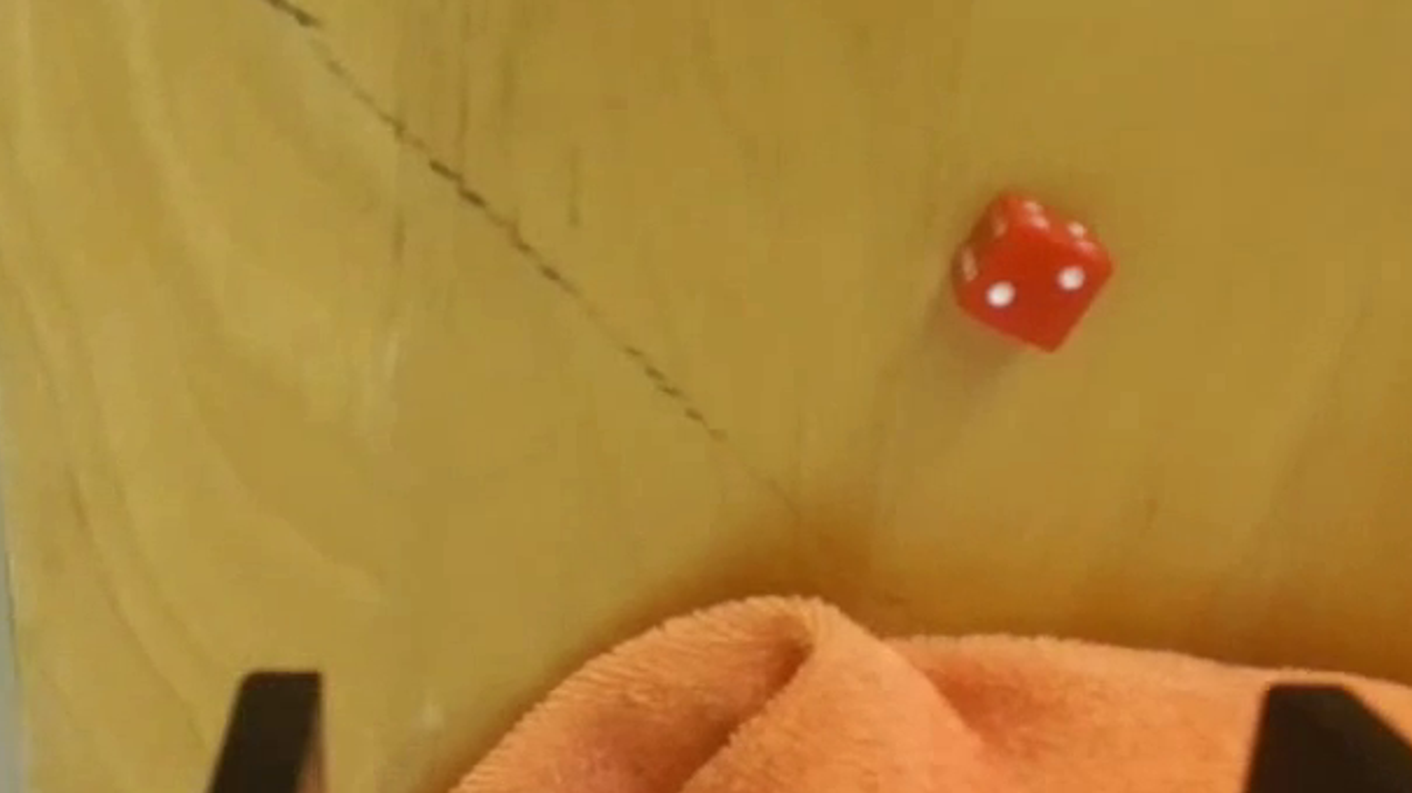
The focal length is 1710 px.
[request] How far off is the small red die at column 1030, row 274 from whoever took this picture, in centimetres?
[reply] Close to 23.9 centimetres.
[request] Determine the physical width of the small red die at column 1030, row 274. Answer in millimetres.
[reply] Around 19 millimetres, I'd say.
